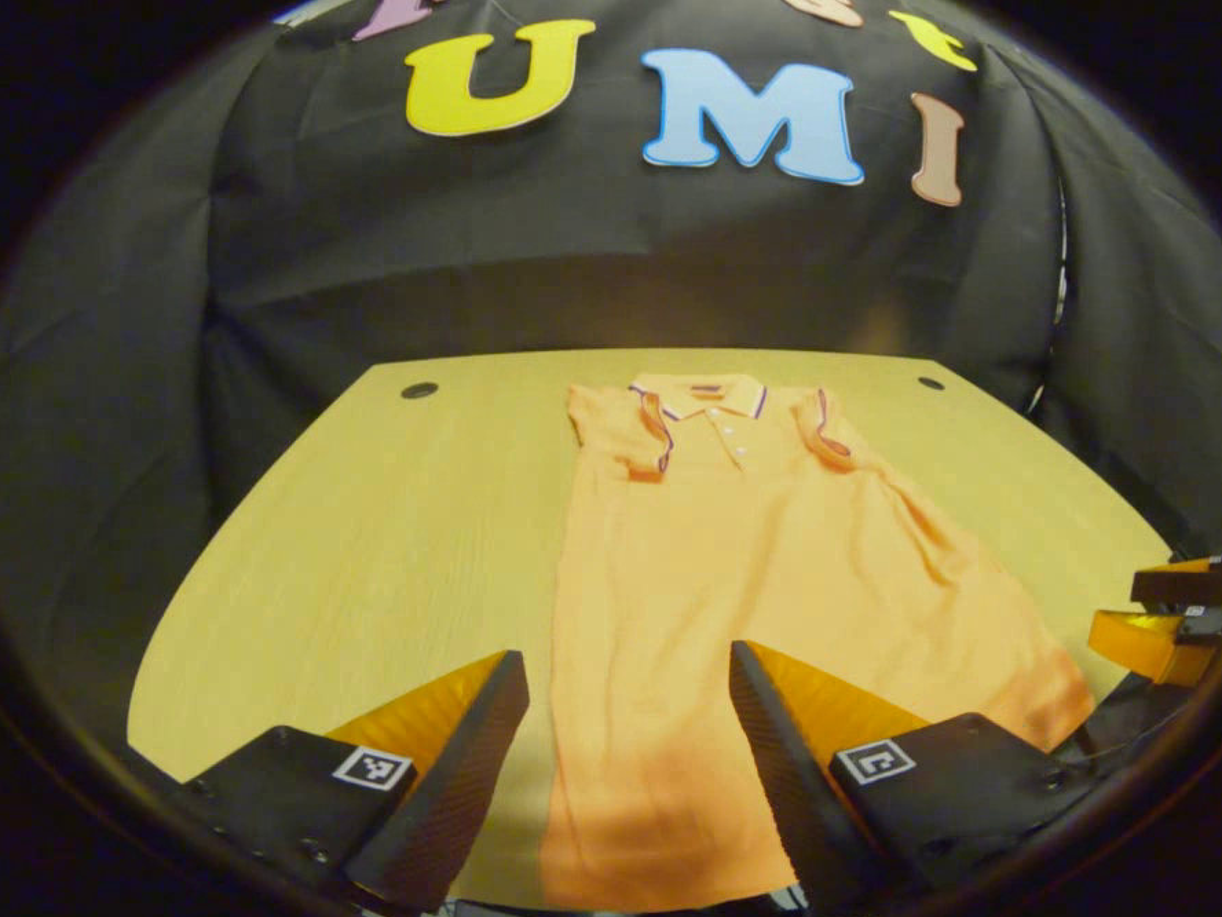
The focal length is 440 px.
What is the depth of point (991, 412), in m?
0.609
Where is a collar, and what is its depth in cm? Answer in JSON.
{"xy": [732, 391], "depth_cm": 57.8}
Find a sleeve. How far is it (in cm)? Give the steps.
Location: (617, 415)
Edges: (576, 427), (672, 437)
Span in the image = sqrt((672 - 576)^2 + (437 - 427)^2) = 97 px
Actual span ≈ 10.9 cm
Depth = focal length * actual span / span in the image = 440 * 10.9 / 97 = 49.4 cm
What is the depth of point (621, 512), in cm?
37.2
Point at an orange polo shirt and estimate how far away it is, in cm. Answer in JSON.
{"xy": [752, 532], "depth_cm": 35.0}
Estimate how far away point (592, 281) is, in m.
0.692
